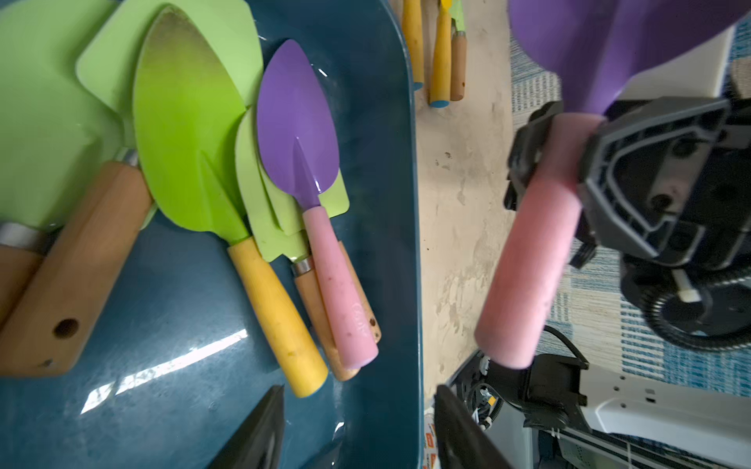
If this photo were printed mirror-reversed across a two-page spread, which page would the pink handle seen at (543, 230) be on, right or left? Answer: left
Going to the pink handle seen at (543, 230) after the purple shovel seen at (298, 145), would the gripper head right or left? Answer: right
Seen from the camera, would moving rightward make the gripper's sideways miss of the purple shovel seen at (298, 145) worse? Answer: yes
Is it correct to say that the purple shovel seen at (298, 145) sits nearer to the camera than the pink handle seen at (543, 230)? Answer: no
